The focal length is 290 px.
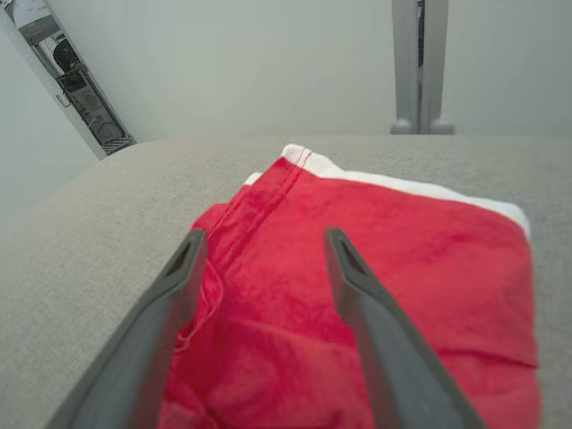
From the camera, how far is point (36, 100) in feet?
2.317

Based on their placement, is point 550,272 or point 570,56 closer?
point 550,272

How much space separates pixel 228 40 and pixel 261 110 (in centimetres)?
16.5

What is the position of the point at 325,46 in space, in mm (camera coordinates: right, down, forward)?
(73, -312, 551)

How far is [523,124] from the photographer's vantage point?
1.645 feet

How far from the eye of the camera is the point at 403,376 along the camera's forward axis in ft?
0.208

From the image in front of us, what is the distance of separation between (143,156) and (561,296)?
0.555 m

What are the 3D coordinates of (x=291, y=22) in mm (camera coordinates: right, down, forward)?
(10, -359, 546)

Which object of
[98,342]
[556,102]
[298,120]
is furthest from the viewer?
[298,120]

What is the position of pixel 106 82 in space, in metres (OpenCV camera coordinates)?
(-0.581, -0.430, 0.886)

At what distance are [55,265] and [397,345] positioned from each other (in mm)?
363

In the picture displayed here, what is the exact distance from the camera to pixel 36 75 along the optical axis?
0.712m

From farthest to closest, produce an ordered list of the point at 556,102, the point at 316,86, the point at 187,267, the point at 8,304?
the point at 316,86 > the point at 556,102 > the point at 8,304 > the point at 187,267

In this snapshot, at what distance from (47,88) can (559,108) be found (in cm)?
115.3

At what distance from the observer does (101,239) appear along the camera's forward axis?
0.315m

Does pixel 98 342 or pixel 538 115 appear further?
pixel 538 115

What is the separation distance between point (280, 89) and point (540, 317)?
602 millimetres

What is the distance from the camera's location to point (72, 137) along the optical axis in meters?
0.803

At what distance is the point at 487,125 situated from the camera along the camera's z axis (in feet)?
1.722

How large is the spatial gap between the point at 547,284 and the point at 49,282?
16.05 inches

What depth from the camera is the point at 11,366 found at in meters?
0.211

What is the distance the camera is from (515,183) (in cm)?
25.5

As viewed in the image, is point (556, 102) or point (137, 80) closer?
point (556, 102)
